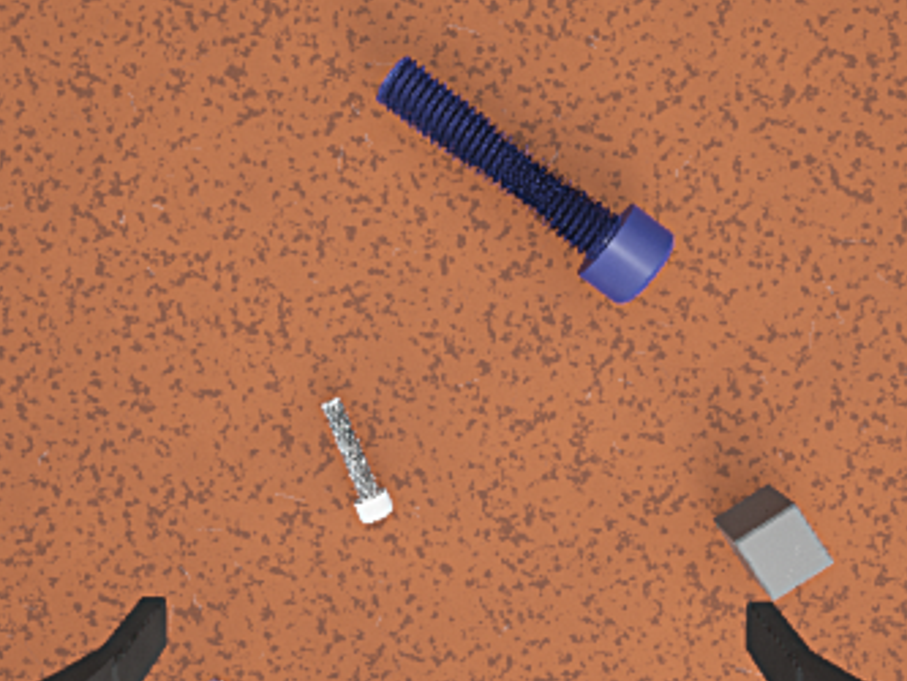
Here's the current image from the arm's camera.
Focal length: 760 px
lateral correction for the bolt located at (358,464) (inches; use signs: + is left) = +1.4
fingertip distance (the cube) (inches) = 6.5
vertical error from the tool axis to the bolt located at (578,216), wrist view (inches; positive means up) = +2.8
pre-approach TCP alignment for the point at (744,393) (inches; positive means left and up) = -4.2, +0.3
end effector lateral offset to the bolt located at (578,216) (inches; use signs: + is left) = -1.6
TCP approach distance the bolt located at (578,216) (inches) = 5.1
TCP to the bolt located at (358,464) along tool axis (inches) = 5.4
